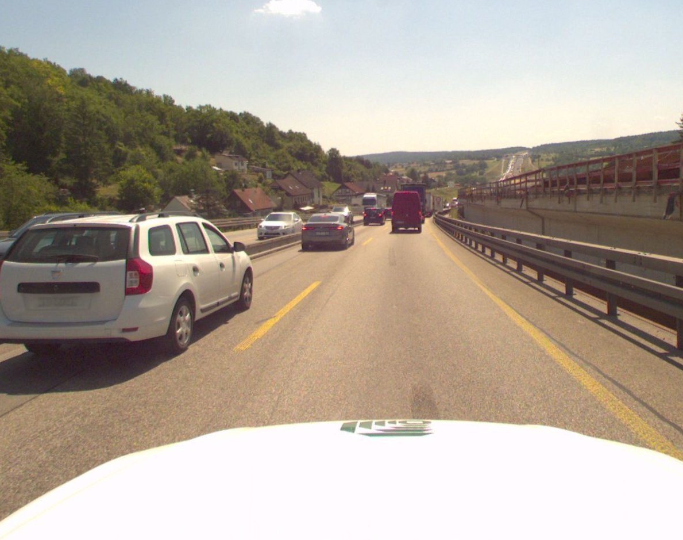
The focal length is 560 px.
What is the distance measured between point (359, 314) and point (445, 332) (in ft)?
5.45

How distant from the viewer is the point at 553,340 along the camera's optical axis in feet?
20.8

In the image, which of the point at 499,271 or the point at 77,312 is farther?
the point at 499,271

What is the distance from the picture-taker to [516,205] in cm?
4010

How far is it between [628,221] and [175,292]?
2038 centimetres

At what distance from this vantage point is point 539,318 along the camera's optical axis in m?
7.69

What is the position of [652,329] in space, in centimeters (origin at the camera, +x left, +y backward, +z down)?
(-398, -695, 75)

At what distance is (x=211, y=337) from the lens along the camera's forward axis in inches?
277

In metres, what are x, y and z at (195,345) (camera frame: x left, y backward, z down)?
(1.63, -6.64, 0.83)

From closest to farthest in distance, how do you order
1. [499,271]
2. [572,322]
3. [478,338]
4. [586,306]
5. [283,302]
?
[478,338]
[572,322]
[586,306]
[283,302]
[499,271]

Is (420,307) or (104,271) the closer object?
(104,271)

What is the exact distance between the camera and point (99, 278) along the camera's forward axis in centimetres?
503

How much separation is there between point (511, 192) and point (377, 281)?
3249 cm

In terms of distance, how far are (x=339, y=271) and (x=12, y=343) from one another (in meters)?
9.47

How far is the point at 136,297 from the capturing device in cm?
533

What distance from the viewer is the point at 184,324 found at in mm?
6436

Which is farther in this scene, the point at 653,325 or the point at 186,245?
the point at 653,325

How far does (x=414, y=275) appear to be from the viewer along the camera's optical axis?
42.9 ft

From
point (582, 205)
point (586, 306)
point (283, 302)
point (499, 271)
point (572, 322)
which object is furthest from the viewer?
point (582, 205)

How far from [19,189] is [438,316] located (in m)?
72.5

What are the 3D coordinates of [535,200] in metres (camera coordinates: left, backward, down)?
(-12.32, -34.06, -4.31)

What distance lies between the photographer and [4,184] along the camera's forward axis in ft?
235

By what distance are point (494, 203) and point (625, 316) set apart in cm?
4263
